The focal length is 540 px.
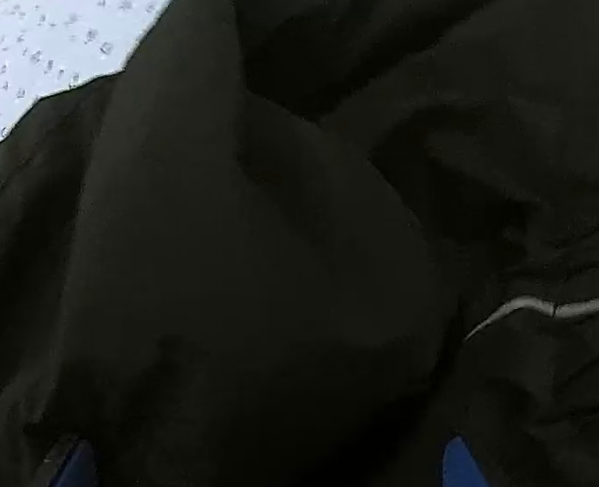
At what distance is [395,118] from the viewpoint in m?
0.17

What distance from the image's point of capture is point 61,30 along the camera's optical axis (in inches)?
15.71

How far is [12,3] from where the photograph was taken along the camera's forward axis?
491mm

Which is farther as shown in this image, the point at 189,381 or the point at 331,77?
the point at 331,77

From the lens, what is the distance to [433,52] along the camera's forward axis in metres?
0.18

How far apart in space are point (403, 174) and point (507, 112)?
0.134 feet

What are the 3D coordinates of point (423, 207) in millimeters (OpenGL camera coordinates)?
(40, 12, -170)

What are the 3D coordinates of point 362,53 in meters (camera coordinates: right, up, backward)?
(0.024, 0.070, -0.188)

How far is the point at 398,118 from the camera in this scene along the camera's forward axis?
0.570ft

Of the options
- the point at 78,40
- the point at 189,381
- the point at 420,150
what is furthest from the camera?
the point at 78,40

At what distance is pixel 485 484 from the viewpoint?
8.6cm

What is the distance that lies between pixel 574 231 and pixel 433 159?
0.05 meters

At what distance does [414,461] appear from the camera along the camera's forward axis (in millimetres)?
143

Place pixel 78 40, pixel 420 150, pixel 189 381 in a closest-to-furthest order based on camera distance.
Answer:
pixel 189 381 < pixel 420 150 < pixel 78 40

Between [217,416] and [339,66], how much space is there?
13.3 cm

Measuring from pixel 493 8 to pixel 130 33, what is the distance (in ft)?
0.82

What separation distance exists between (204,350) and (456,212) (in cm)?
9.5

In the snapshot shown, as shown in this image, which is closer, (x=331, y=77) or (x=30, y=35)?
(x=331, y=77)

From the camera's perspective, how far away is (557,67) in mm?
161

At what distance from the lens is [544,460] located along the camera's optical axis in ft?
0.41

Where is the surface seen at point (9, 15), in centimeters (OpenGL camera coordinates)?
(-30.5, 25.9, -48.5)
